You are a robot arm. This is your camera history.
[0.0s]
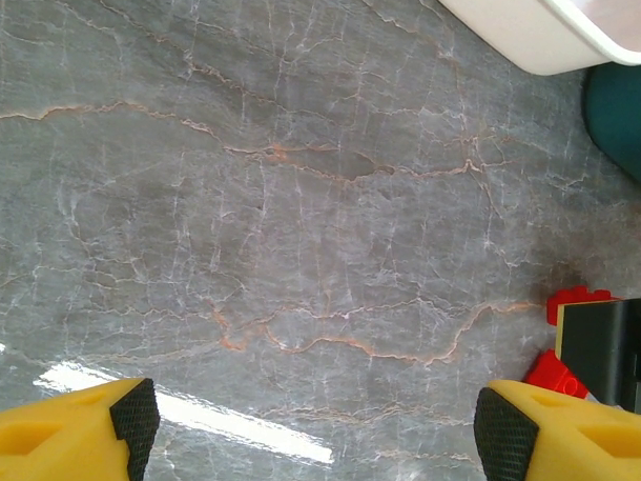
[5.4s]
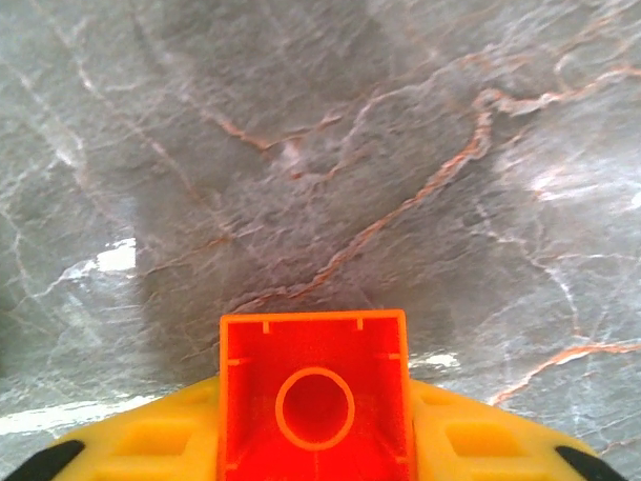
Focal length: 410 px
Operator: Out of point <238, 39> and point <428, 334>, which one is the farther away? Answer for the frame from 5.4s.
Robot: point <428, 334>
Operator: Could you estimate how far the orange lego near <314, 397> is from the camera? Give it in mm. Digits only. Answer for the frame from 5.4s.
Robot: 81
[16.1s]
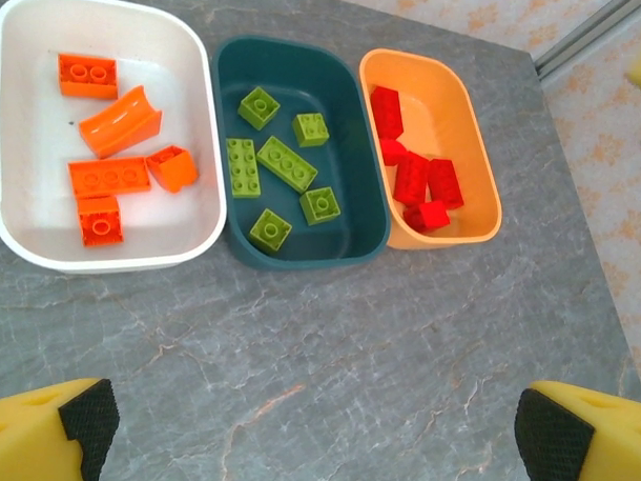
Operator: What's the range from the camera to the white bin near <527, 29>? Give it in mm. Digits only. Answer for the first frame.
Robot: 222
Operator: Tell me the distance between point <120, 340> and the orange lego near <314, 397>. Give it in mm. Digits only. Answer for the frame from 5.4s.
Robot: 41
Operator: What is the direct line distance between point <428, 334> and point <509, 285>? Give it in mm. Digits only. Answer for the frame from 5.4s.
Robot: 20
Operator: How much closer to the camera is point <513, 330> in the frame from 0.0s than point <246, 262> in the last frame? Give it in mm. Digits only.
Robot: 107
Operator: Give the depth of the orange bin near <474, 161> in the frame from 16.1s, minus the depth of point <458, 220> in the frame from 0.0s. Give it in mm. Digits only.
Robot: 261
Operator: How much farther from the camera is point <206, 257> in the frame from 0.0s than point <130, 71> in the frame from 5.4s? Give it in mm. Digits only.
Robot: 144
